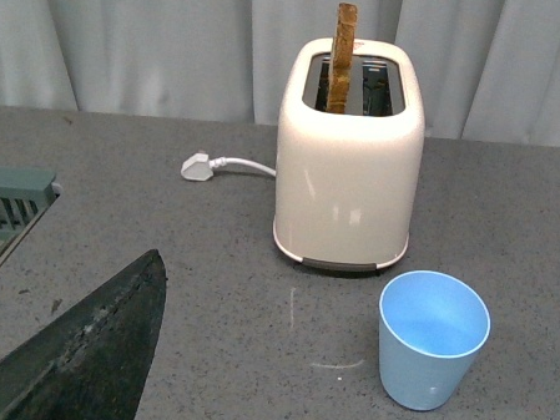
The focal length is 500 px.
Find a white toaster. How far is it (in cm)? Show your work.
Location: (347, 167)
Endpoints: (277, 152), (419, 160)
Size in the image = sqrt((419 - 277)^2 + (160 - 152)^2) = 142 px
True size ≈ 12.3 cm
Depth = focal length * true size / size in the image = 500 * 12.3 / 142 = 43.3 cm
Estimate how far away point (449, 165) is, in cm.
67.8
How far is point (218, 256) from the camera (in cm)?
50.2
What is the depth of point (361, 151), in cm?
40.9
